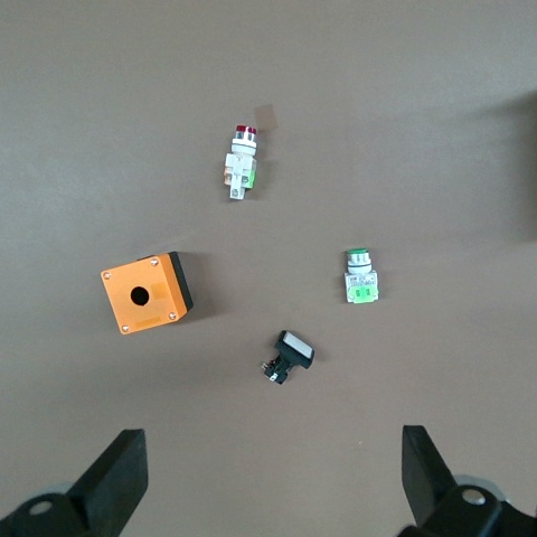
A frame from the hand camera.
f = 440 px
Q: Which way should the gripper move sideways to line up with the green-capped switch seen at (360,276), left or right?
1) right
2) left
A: 1
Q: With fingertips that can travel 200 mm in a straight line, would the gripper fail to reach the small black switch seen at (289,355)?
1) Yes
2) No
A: 1
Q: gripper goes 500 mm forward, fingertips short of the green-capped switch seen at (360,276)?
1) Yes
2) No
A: 2
